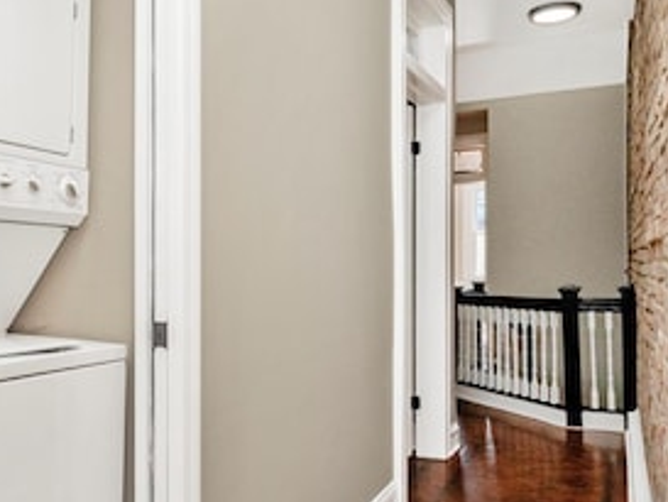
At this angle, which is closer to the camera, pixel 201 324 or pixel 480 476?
pixel 201 324

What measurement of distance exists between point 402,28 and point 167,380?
7.45 feet

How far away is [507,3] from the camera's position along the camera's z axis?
514cm

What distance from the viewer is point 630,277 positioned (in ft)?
18.1

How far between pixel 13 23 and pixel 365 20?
168 cm

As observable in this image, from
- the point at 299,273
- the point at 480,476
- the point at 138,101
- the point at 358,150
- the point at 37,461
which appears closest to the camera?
the point at 37,461

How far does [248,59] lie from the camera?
2065mm

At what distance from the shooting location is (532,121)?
20.6ft

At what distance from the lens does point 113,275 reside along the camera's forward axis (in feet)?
5.96

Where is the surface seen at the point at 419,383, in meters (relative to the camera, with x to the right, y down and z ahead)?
(0.46, 0.77, 4.42)

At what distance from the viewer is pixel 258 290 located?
2.12 m

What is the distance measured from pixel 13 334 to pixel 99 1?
0.90 m

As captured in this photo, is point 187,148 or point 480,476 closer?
point 187,148

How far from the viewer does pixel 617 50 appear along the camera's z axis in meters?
6.03

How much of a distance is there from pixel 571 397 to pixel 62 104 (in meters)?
4.53

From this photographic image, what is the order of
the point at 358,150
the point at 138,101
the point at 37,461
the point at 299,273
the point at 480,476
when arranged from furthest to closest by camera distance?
the point at 480,476 > the point at 358,150 > the point at 299,273 > the point at 138,101 > the point at 37,461

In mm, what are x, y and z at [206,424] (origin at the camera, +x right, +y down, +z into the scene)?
(-328, 437, 1836)

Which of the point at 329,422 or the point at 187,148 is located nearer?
the point at 187,148

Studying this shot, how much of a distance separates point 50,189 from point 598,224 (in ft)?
16.8

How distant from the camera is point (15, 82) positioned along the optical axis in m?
1.62

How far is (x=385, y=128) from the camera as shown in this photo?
3.30 meters

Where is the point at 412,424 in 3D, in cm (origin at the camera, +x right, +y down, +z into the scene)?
(41, 100, 436)

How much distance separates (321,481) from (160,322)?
1.13m
